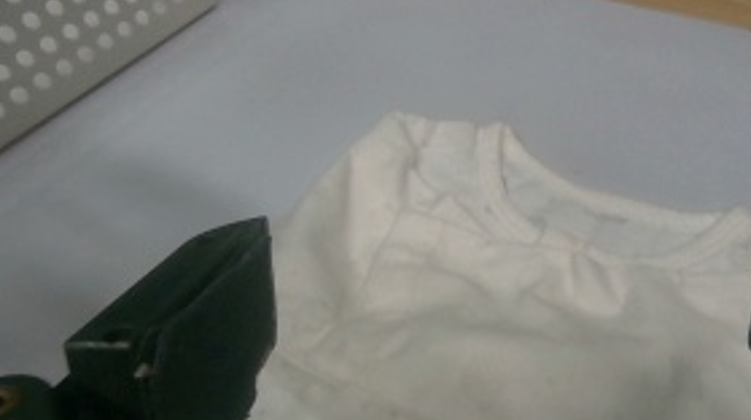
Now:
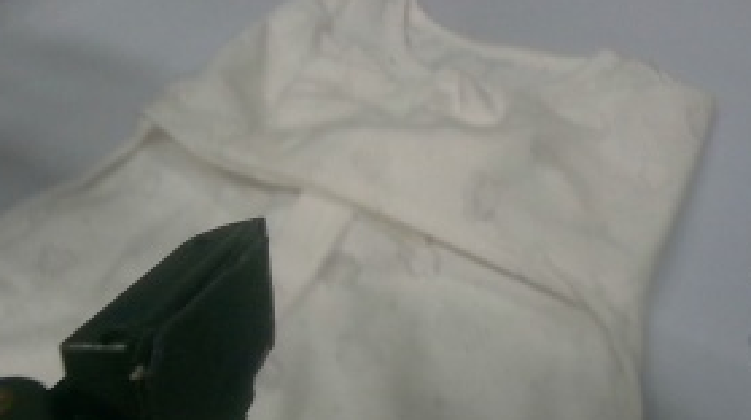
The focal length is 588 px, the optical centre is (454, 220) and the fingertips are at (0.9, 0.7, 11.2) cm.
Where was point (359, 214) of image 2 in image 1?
out of view
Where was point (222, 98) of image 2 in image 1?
[307, 273]
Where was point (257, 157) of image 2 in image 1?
[350, 367]
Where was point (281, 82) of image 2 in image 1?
[368, 238]
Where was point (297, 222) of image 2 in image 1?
out of view
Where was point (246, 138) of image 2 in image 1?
[336, 336]
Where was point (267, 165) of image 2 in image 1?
[364, 381]
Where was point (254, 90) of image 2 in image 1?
[340, 255]
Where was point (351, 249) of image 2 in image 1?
out of view
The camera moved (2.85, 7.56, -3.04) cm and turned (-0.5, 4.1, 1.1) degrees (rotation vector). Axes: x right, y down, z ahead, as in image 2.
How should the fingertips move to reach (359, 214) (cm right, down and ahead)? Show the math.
Match in image 1: out of view, so can't triangulate
Depth by eye ≈ 21.7 cm
Right of the camera = (x - centre x) * depth / focal length = (359 - 454) * 21.7 / 588 = -3.5 cm
Down from the camera = (y - centre y) * depth / focal length = (214 - 220) * 21.7 / 588 = -0.2 cm
Offset = (right, down, depth) - fingertips = (-3.5, -0.2, 21.7) - (0.9, 0.7, 11.2) = (-4.4, -0.9, 10.5) cm
Between the fingers? no
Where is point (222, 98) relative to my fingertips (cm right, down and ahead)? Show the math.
Match in image 1: (307, 273)
Lens distortion: small
Corrected for the turn = (307, 273) rotated by (0.5, -4.1, -1.1) degrees = (263, 272)
Shift in y = 272 - 98 = 174 px
Pixels from centre = 272 - 220 = 52 px
Depth = (focal length * move down - pixels from centre * move ahead) / shift = (588 * 7.56 - 52 * (-3.04)) / 174 = (4445.28 - (-158.08)) / 174 = 4603.36 / 174 = 26.5 cm
Right of the camera = (x - centre x) * depth / focal length = (222 - 454) * 26.5 / 588 = -10.5 cm
Down from the camera = (y - centre y) * depth / focal length = (98 - 220) * 26.5 / 588 = -5.5 cm
Offset = (right, down, depth) - fingertips = (-10.5, -5.5, 26.5) - (0.9, 0.7, 11.2) = (-11.4, -6.2, 15.3) cm
Between the fingers? no
